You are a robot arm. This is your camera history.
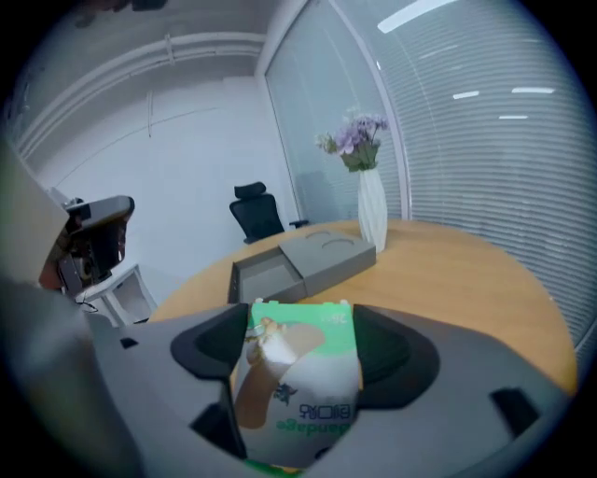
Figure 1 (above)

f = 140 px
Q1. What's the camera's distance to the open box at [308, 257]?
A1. Estimated at 12.3 inches.

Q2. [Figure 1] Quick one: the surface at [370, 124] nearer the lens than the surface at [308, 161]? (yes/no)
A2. yes

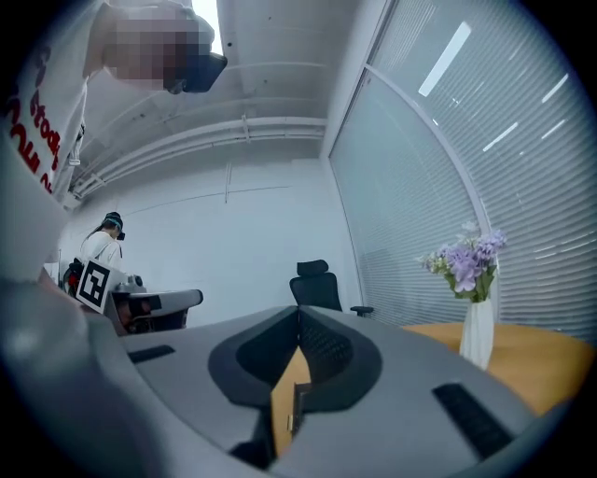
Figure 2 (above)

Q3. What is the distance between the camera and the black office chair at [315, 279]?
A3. Depth: 51.0 inches.

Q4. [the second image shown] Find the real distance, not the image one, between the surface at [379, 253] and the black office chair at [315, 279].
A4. 24.7 inches

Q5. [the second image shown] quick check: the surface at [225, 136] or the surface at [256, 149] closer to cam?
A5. The surface at [225, 136] is the nearer one.

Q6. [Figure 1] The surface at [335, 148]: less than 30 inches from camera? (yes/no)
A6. yes

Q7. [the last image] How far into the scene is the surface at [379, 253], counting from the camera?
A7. About 36.1 inches from the camera.

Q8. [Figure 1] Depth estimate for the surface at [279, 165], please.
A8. Estimated at 52.7 inches.

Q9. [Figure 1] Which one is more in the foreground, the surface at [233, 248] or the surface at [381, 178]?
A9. It looks like the surface at [381, 178] is nearer.

